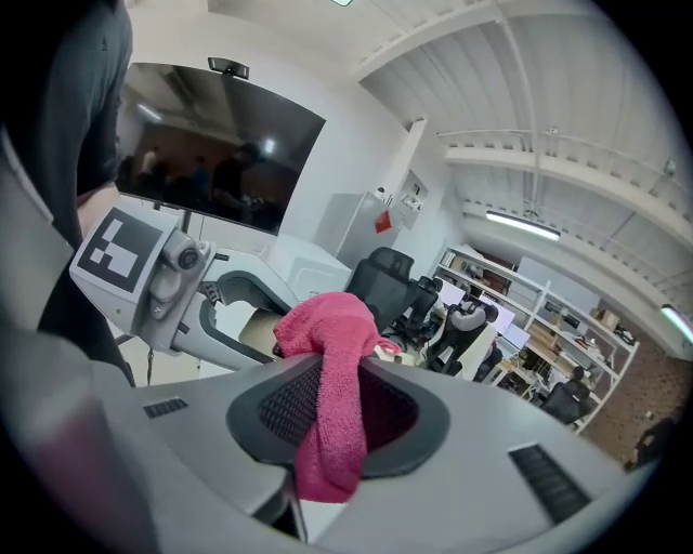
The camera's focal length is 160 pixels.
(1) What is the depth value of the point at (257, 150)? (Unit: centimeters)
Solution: 63.5
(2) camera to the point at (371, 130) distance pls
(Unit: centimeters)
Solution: 140.8
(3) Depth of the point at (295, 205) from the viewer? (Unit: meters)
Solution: 1.437
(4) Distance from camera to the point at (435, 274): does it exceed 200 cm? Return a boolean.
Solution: true
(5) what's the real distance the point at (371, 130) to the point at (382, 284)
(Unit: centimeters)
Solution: 164.8
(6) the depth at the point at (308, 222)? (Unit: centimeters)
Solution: 156.4
